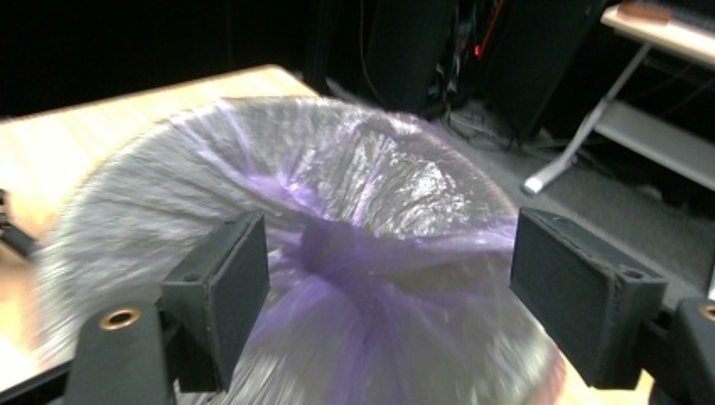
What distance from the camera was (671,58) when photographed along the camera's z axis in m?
1.44

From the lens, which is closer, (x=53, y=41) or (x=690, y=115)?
(x=53, y=41)

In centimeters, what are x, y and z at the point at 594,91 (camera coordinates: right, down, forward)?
(106.8, -49.6, 163.4)

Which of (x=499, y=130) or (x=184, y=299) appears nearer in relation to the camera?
(x=184, y=299)

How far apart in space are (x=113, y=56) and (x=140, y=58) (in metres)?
0.08

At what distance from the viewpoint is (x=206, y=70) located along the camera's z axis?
142.6cm

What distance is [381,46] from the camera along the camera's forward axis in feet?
5.20

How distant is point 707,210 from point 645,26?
3.512 feet

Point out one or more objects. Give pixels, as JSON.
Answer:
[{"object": "thin purple-tinted plastic bag", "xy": [338, 210]}]

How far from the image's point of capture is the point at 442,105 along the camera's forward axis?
6.230 feet

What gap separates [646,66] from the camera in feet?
4.95

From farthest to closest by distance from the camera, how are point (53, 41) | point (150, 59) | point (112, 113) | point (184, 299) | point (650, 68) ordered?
1. point (650, 68)
2. point (150, 59)
3. point (53, 41)
4. point (112, 113)
5. point (184, 299)

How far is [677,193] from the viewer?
5.735 ft

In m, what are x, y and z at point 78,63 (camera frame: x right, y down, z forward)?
(-0.844, -0.422, 1.104)

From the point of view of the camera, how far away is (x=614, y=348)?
0.07 meters

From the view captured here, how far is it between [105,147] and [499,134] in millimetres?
1829

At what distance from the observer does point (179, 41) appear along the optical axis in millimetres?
1283

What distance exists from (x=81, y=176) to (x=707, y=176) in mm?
2057
